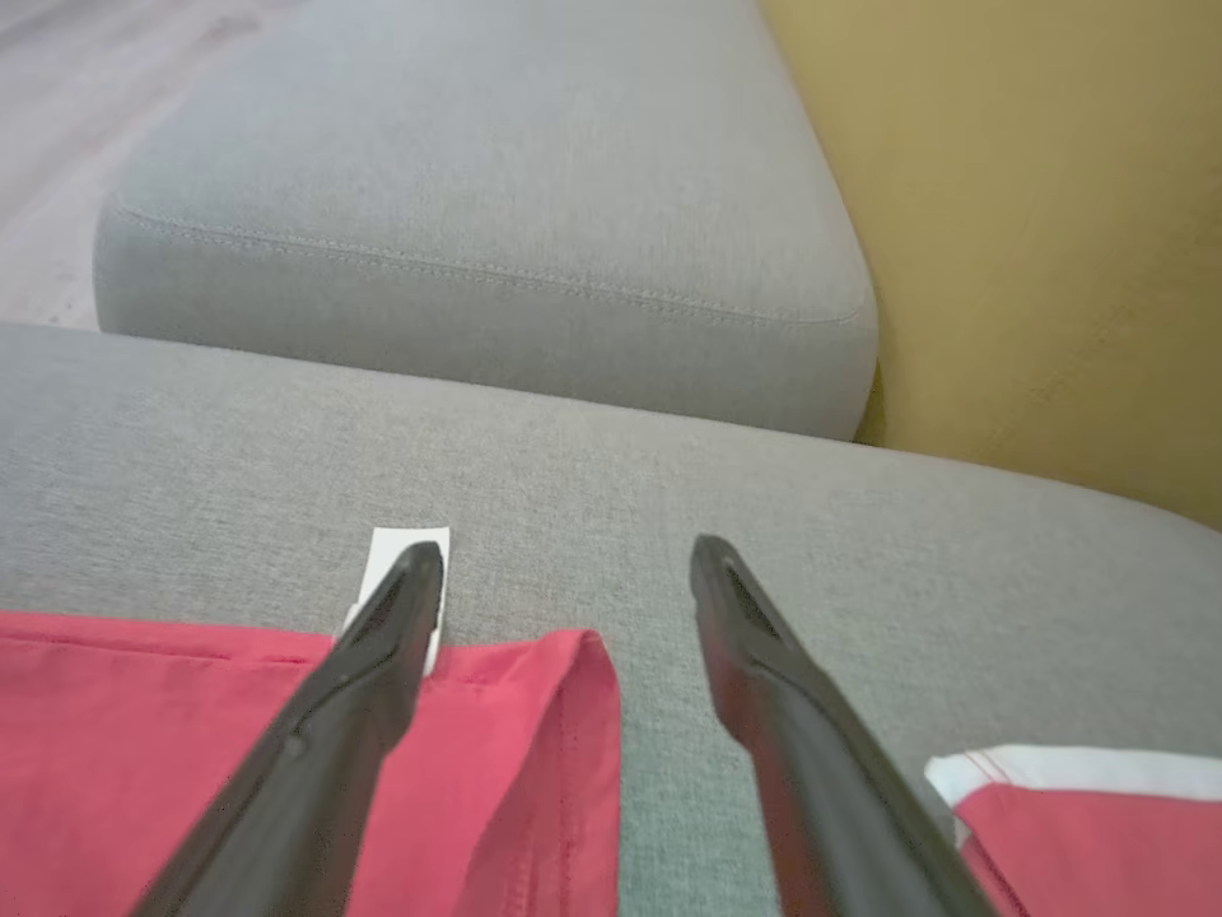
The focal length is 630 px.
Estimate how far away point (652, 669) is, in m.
0.19
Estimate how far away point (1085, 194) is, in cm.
32.6
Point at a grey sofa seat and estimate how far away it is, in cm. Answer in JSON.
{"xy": [491, 192], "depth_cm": 40.4}
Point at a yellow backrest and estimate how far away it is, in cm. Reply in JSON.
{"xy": [1097, 154], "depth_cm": 31.9}
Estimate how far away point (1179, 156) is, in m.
0.28
